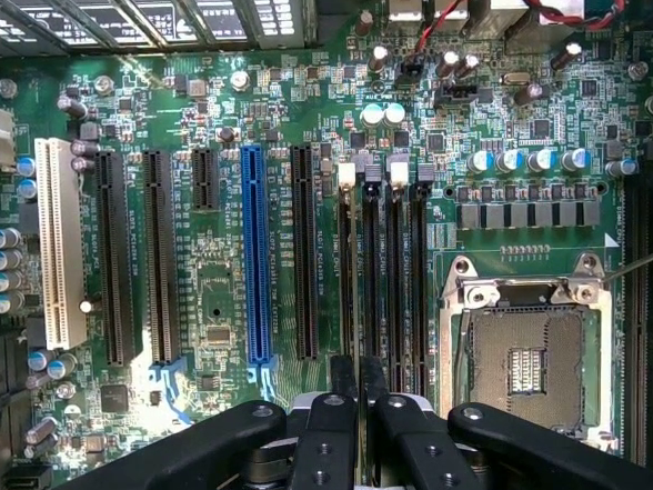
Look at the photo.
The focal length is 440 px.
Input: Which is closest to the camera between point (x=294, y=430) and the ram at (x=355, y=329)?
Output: Point (x=294, y=430) is in front.
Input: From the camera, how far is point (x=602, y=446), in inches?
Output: The depth is 7.7 inches.
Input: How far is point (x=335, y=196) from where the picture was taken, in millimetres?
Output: It's 191 millimetres away.
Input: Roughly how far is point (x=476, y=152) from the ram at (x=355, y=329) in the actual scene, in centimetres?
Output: Estimated: 9.1 centimetres.
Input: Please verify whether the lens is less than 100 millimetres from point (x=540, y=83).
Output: no
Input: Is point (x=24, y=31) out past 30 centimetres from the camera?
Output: no
